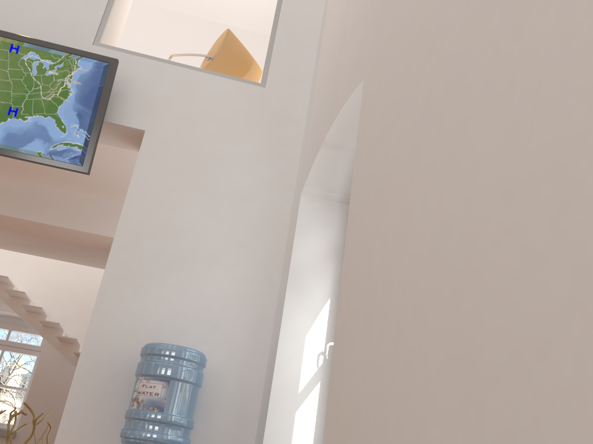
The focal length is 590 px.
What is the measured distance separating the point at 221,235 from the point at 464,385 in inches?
117

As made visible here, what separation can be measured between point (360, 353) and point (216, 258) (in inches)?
86.2

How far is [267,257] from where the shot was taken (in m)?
4.00

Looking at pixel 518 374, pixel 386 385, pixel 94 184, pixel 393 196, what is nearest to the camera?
pixel 518 374

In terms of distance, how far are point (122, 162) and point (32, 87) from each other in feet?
5.57

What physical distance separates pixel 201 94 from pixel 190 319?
5.51ft

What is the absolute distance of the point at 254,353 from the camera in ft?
12.3

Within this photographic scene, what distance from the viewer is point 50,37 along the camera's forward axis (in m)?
4.26

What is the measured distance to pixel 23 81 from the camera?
388cm

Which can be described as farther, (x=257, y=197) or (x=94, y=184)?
(x=94, y=184)

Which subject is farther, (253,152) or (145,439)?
(253,152)

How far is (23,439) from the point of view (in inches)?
351

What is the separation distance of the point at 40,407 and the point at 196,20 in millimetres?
7066

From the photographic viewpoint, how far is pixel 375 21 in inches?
108

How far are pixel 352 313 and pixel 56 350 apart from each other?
862 cm

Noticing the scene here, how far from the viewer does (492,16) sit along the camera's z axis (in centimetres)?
140

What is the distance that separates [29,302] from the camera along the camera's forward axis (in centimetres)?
901

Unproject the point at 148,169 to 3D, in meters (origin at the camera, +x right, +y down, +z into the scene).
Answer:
(-1.02, -0.36, 4.05)

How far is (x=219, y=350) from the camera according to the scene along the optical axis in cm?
371

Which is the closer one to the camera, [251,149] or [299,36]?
[251,149]

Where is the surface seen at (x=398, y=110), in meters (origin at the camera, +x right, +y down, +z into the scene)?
(0.35, -0.38, 2.02)

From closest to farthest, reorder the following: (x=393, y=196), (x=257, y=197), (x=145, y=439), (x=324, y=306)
1. (x=393, y=196)
2. (x=145, y=439)
3. (x=324, y=306)
4. (x=257, y=197)

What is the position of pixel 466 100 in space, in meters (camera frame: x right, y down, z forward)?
(0.42, -0.30, 1.45)
